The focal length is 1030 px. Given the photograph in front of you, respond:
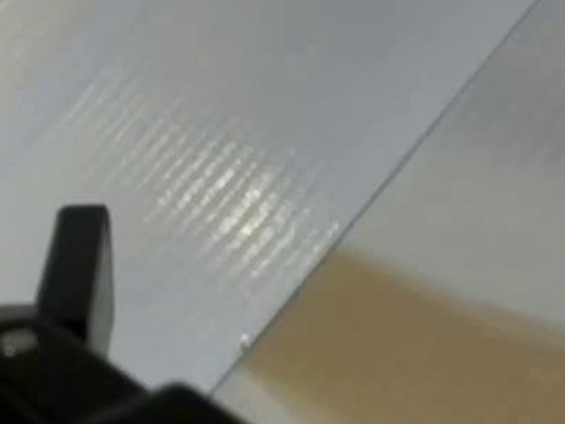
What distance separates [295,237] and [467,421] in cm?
4.9

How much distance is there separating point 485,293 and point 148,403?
0.12m

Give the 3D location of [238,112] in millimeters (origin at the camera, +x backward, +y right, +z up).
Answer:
(-226, -10, 22)

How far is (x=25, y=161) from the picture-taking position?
9.13 inches

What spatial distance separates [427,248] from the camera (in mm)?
209

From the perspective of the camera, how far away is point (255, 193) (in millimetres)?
219

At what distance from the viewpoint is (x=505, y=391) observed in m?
0.20

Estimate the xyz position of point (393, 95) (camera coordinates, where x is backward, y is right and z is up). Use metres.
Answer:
(-0.220, 0.023, 0.025)

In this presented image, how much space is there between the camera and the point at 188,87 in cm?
23.0

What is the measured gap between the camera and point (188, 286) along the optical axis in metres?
0.21

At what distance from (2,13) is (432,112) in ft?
0.36

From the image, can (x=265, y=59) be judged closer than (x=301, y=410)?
No

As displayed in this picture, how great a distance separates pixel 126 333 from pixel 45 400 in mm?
109

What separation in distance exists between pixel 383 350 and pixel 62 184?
8.0 cm

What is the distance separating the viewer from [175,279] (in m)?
0.22

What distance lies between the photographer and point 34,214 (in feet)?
0.74

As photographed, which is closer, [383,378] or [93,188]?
[383,378]

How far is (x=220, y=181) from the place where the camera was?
22.1 cm

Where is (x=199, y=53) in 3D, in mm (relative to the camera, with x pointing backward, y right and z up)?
(-232, -19, 36)

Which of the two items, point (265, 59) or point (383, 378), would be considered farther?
point (265, 59)

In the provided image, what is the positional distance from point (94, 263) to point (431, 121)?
10.3 cm
